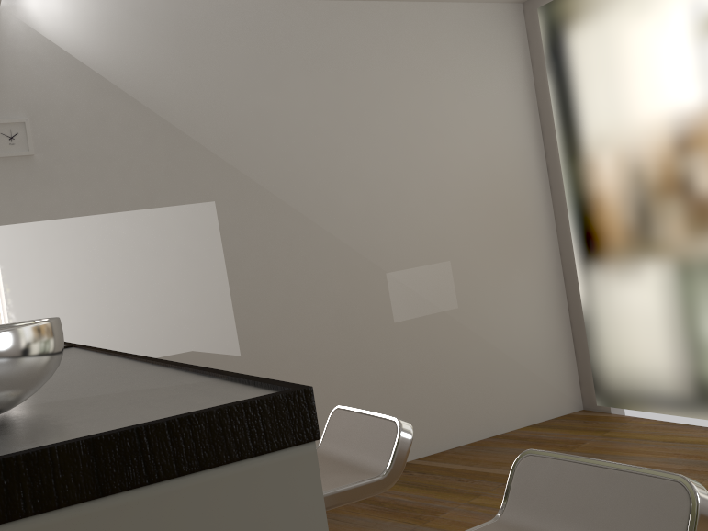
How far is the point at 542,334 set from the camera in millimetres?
5336

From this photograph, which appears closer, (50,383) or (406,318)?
(50,383)

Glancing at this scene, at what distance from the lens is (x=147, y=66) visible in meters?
4.24

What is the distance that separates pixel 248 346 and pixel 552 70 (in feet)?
8.67

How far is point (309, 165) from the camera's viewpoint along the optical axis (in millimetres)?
4639

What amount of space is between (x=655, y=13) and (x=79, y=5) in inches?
121

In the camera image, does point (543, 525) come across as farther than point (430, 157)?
No

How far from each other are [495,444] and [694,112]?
2207mm

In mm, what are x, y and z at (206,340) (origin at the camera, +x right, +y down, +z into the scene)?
(-780, 394, 4307)

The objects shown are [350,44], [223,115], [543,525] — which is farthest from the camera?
[350,44]

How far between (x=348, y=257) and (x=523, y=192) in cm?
137

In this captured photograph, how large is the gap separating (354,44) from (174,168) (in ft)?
4.43

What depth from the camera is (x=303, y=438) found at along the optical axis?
80cm

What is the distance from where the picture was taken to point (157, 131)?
4249 millimetres

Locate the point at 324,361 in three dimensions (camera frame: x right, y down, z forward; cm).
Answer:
(-17, 54, 461)

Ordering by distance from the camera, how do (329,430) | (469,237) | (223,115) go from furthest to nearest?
(469,237) > (223,115) > (329,430)

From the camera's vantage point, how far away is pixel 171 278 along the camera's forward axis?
4239 millimetres

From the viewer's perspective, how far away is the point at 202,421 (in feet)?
2.48

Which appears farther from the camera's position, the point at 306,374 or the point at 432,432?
the point at 432,432

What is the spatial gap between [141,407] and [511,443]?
427 centimetres

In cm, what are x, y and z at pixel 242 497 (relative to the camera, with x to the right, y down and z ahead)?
(-10, 22, 77)

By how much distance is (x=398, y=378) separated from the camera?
4.83 metres

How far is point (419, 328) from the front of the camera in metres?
4.91
